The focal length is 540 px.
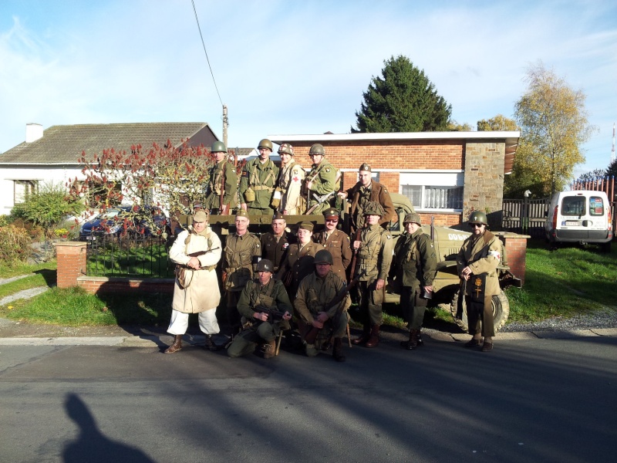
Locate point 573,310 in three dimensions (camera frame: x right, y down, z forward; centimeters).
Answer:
(447, 133, 902)

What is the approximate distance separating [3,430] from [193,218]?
339cm

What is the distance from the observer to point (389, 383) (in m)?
5.56

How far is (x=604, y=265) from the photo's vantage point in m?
13.0

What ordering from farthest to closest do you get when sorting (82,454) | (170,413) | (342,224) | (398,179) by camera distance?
(398,179), (342,224), (170,413), (82,454)

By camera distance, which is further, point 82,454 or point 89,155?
point 89,155

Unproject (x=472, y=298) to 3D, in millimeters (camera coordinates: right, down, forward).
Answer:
(2191, 892, 7152)

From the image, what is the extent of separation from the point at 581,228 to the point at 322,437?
1467cm

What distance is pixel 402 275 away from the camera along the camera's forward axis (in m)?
7.29

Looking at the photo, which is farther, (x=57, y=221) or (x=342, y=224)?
(x=57, y=221)

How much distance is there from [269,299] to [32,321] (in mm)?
4701

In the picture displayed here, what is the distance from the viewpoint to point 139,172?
41.3ft

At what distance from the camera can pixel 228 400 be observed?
5152 mm

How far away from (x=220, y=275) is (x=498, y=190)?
11089 mm

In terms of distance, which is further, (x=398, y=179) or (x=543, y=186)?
(x=543, y=186)

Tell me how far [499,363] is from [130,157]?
964 cm

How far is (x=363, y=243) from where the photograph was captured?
738 cm

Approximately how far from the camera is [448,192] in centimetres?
1712

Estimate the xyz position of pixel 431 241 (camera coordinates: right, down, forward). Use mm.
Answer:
(1654, 130, 7195)

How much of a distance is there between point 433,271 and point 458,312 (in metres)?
1.12

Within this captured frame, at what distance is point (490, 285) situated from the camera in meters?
7.04

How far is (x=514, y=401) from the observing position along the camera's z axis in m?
4.98

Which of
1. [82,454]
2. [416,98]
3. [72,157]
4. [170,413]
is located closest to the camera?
[82,454]
